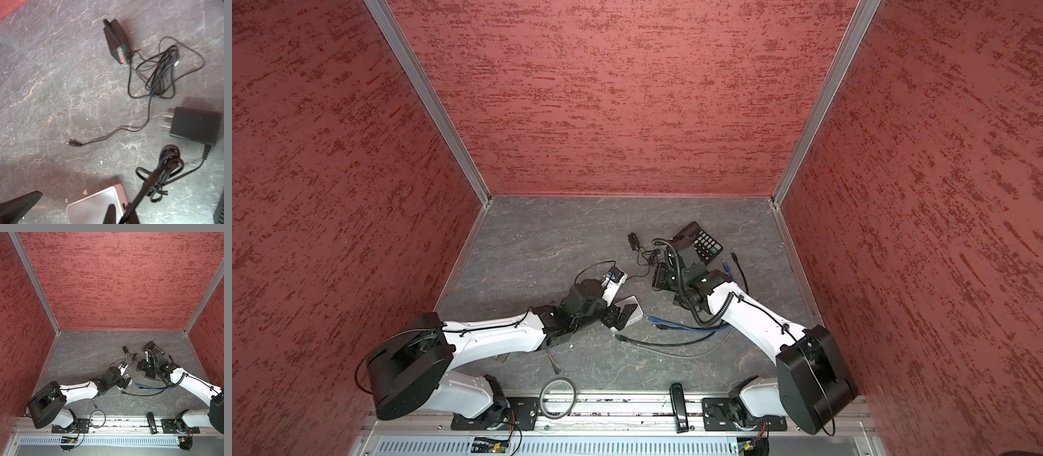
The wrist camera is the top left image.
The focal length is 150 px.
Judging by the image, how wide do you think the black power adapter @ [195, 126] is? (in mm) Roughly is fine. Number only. 34
